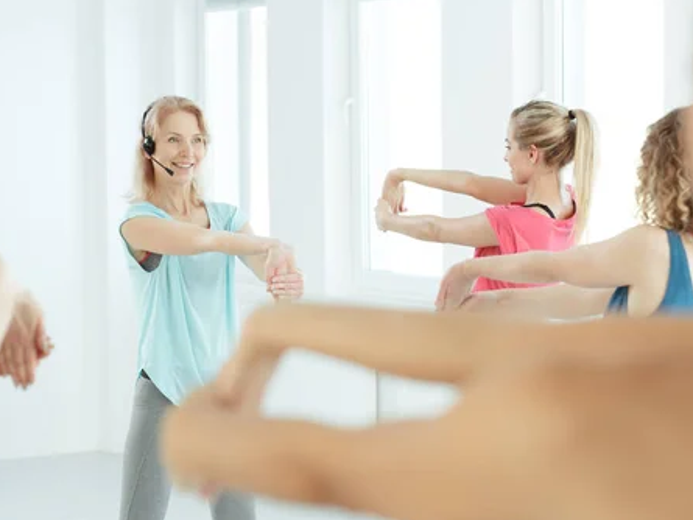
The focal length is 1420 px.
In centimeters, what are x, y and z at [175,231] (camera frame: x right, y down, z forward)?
(-45, -8, 371)

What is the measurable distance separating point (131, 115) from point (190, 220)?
3.64 m

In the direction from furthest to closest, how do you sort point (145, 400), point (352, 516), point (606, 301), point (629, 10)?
point (629, 10) → point (145, 400) → point (606, 301) → point (352, 516)

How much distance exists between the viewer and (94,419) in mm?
7582

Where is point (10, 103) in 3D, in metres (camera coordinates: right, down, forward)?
(-1.72, -0.80, 7.24)

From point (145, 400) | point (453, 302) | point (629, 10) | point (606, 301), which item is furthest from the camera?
point (629, 10)

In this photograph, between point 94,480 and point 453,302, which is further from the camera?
point 94,480

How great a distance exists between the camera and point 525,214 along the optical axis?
3.73m

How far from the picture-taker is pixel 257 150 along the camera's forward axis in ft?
24.0

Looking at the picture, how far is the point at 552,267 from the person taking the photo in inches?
101

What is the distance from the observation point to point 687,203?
2.73m

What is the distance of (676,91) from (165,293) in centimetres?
202

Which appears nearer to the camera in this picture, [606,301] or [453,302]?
[453,302]

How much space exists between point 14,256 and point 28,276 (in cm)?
13

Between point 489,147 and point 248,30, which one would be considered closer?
point 489,147

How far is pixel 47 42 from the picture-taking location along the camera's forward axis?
7388 millimetres

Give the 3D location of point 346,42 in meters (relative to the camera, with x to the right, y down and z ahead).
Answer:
(0.00, -1.02, 6.65)

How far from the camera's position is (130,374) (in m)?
7.51

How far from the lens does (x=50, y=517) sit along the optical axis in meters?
6.09

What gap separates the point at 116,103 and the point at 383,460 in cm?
709

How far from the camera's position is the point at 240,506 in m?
3.67

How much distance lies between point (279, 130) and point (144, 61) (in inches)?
48.0

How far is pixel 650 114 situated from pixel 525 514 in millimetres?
4871
